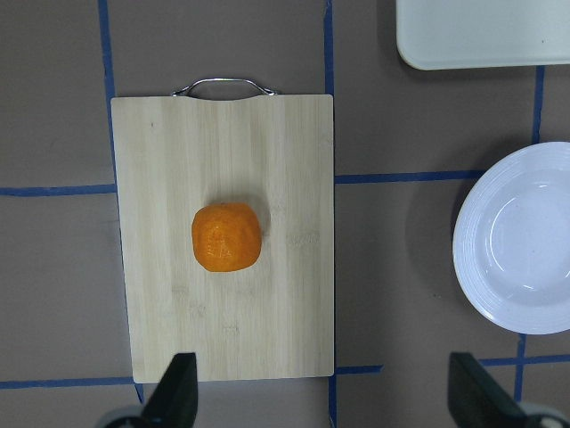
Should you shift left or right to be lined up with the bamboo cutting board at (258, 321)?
left
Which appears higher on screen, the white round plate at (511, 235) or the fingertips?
the white round plate at (511, 235)
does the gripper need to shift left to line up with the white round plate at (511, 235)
no
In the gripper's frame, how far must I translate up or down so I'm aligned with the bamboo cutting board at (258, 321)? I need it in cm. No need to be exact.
down 10
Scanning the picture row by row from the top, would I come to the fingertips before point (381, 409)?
yes
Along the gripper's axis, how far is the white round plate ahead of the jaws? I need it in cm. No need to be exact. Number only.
33
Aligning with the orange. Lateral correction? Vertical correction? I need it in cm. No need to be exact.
left 7, then up 1
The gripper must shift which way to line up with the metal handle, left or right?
left
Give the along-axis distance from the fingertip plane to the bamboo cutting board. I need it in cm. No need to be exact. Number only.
32
